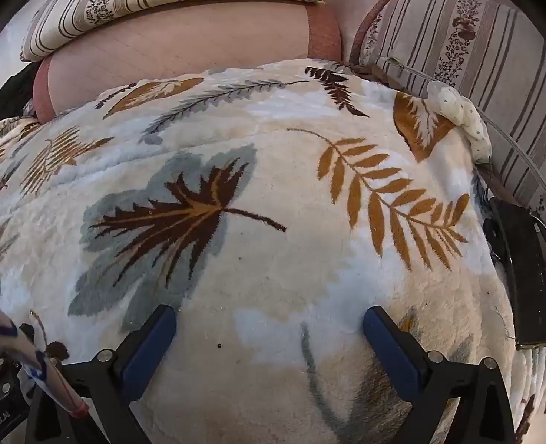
Of the surface at (x=185, y=234) and the surface at (x=301, y=358), nearest the camera position is the surface at (x=301, y=358).
Depth-wise, of the surface at (x=372, y=414) and the surface at (x=175, y=138), the nearer is the surface at (x=372, y=414).
In the real scene, the surface at (x=185, y=234) and the surface at (x=221, y=411) are separated by 10.1 centimeters, point to point.
In camera coordinates, the surface at (x=221, y=411) has a depth of 7.1 centimeters.
A string stretched from the surface at (x=372, y=414) to the surface at (x=301, y=358) would measure 4.7 centimeters.
The distance between the lens and the surface at (x=418, y=306) is 10.5 centimeters.
The estimated depth of the surface at (x=345, y=248) from the camera is 13.1 centimeters.
distance from the surface at (x=418, y=306) to the surface at (x=175, y=138) is roughly 23.6 centimeters
